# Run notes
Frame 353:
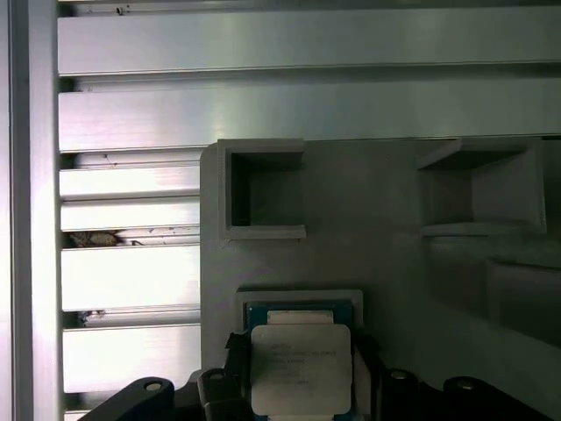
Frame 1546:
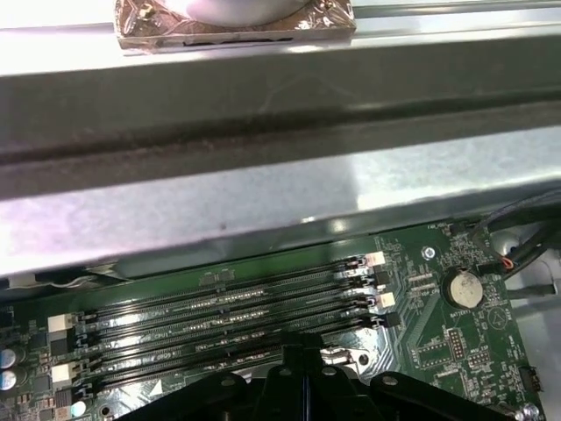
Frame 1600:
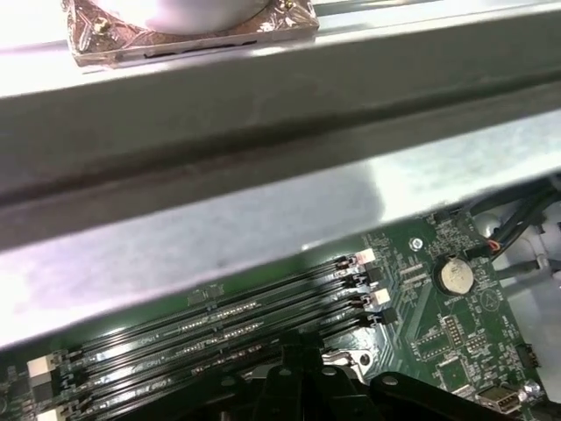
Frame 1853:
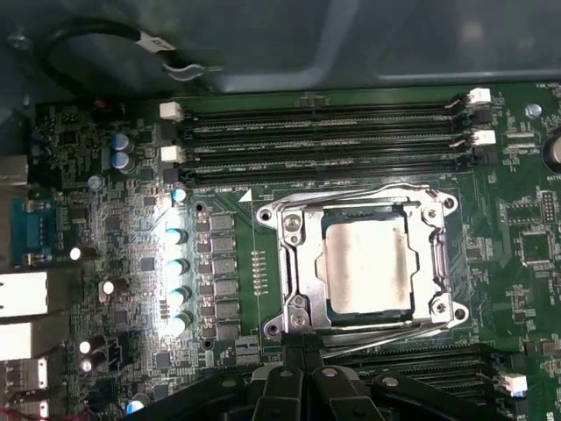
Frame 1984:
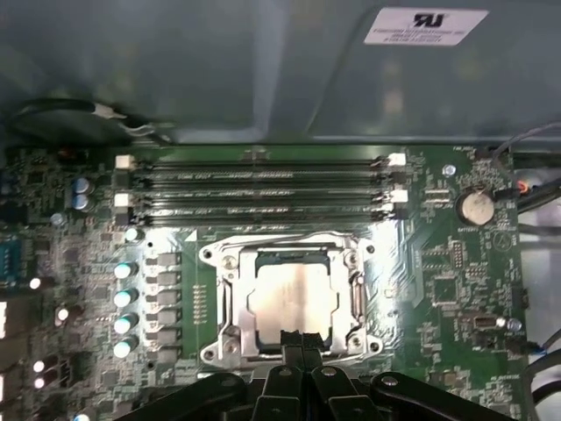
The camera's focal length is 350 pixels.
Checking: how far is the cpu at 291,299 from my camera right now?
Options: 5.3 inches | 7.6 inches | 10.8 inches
7.6 inches
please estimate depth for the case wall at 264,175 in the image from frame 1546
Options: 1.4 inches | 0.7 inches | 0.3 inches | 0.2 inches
1.4 inches
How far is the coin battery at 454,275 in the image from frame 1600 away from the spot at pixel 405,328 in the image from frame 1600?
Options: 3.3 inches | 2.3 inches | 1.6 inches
1.6 inches
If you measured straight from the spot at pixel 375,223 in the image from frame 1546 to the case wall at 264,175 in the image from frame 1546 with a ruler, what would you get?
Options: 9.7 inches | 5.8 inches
5.8 inches
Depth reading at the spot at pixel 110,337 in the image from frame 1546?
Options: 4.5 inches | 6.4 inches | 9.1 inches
6.4 inches
